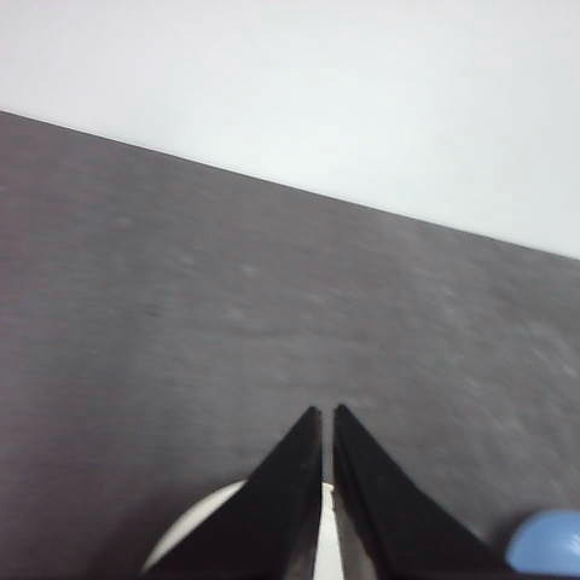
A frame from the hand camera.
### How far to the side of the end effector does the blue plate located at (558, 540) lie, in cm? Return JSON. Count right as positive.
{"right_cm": 19.0}

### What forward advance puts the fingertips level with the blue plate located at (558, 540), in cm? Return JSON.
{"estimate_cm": 25.2}

